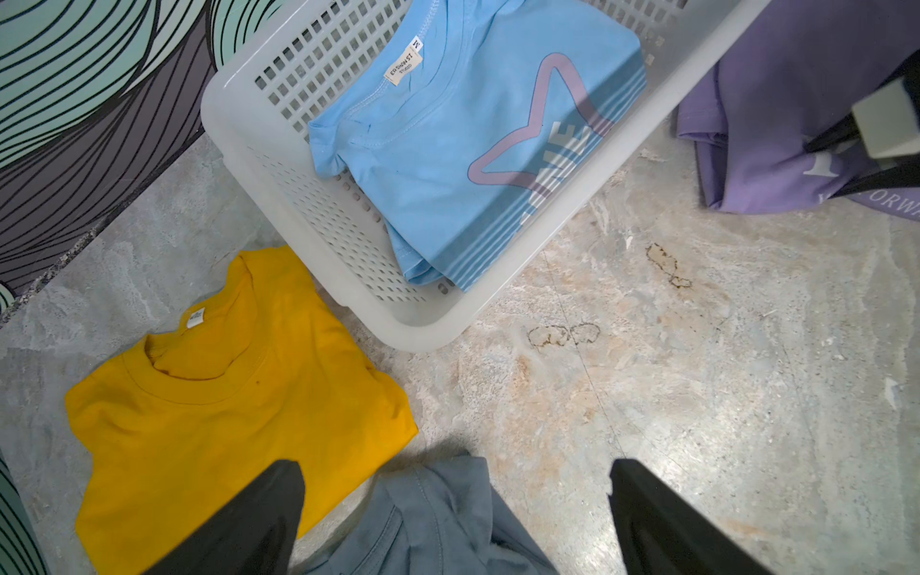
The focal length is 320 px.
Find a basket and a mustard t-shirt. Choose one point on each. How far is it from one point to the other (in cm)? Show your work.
Basket: pixel (311, 51), depth ≈ 26.7 cm
Mustard t-shirt: pixel (247, 390), depth ≈ 28.7 cm
Difference across the image ≈ 27.8 cm
Depth difference = 28.7 - 26.7 = 2.0 cm
Straight-line distance = √(difference across the image² + depth difference²) = √(27.8² + 2.0²) = 27.9 cm
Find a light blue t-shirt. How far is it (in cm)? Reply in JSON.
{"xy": [458, 146], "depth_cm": 29.1}
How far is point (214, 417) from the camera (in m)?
0.289
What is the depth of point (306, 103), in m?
0.286
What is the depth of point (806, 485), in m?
0.228
